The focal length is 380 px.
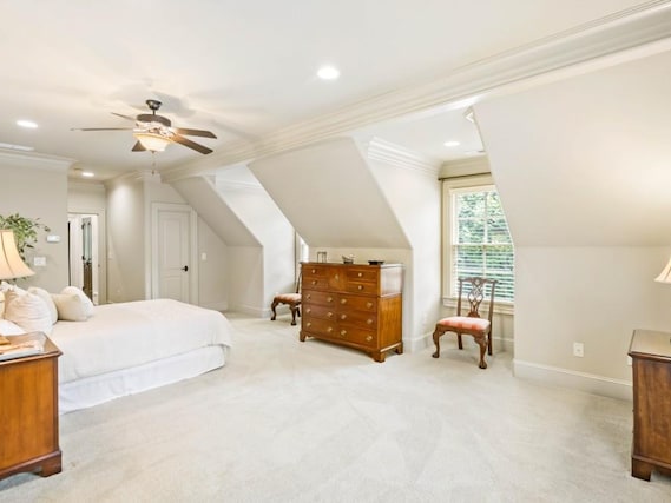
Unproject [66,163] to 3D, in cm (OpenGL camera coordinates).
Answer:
(-400, 132, -570)

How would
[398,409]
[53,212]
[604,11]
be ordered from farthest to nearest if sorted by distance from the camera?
[53,212]
[398,409]
[604,11]

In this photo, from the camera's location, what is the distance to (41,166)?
219 inches

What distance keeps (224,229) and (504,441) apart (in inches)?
234

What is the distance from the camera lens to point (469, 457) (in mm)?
2402

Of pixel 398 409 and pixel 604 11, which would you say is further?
pixel 398 409

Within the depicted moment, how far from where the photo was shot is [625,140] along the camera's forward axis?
2.60 metres

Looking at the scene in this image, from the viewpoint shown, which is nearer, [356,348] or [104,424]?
[104,424]

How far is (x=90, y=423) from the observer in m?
2.87

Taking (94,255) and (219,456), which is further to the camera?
(94,255)

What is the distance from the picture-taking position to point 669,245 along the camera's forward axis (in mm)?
3144

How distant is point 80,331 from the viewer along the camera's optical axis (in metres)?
3.25

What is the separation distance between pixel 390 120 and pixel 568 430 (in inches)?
109

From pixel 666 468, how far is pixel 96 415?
3.88 m

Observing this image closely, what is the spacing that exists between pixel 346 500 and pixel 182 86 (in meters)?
3.13

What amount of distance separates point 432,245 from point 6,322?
4.47 m

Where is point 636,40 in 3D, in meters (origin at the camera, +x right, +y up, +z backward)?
(1.67, 1.17, -2.09)

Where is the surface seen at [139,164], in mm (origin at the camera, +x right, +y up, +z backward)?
(-3112, 1389, -6080)

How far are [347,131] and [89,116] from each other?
2.56 meters

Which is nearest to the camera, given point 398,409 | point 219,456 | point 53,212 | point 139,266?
point 219,456

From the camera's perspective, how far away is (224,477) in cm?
221

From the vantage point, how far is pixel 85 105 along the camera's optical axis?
3.49m

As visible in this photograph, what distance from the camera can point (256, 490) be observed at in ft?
6.87
